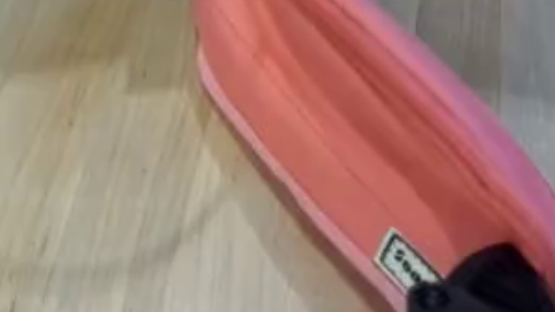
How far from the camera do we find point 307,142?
9.02 inches

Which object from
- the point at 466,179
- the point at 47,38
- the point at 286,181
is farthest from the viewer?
the point at 47,38

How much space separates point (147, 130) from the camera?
0.320 metres

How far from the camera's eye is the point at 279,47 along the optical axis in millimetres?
232

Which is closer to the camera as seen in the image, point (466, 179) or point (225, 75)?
point (466, 179)

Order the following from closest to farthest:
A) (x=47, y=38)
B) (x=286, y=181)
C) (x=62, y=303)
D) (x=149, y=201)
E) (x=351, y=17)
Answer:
1. (x=351, y=17)
2. (x=286, y=181)
3. (x=62, y=303)
4. (x=149, y=201)
5. (x=47, y=38)

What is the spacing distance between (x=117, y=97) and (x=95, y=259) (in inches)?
3.11

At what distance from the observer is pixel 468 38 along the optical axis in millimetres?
348

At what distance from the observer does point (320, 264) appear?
28.6 cm

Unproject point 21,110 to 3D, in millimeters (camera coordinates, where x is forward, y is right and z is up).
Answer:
(326, -111, 19)

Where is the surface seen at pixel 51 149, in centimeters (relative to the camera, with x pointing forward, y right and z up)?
(31.6, -9.6, 0.2)

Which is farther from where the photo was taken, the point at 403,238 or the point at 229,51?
the point at 229,51

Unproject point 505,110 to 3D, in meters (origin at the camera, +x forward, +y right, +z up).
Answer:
(0.325, 0.113, 0.023)

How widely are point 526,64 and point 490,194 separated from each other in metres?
0.174

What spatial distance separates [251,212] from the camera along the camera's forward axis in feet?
0.979

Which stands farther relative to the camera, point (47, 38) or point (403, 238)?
point (47, 38)

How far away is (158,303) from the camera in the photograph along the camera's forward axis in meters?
0.279

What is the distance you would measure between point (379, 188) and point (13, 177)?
17.0cm

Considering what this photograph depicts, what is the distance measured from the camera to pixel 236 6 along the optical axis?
0.794 ft

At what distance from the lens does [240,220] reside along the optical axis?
0.975ft

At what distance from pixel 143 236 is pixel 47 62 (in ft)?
0.331

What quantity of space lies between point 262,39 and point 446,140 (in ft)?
0.243

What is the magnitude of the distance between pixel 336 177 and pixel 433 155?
1.42 inches
